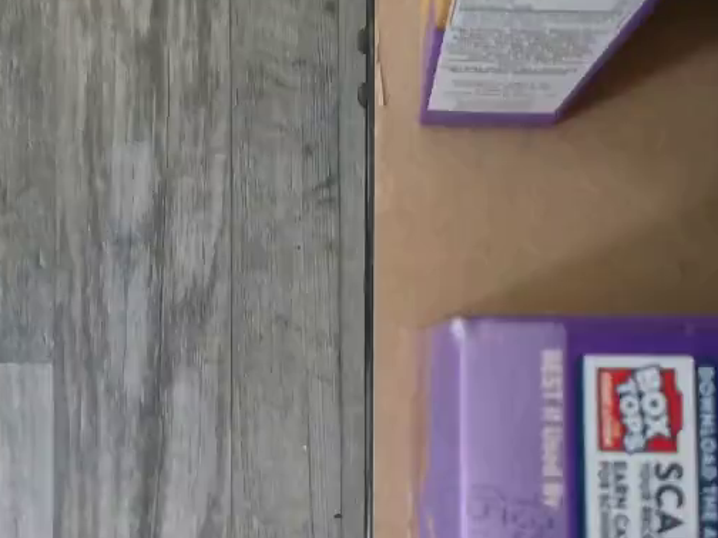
distance from the tan board near (529, 217) to the point at (53, 174) is roughly 20.7 centimeters
In camera coordinates, the point at (53, 174) has a depth of 37.6 centimeters.
The photo places the tan board near (529, 217) at a depth of 30.1 centimeters.
The point at (653, 293) has a depth from the camera of 29.9 centimeters.
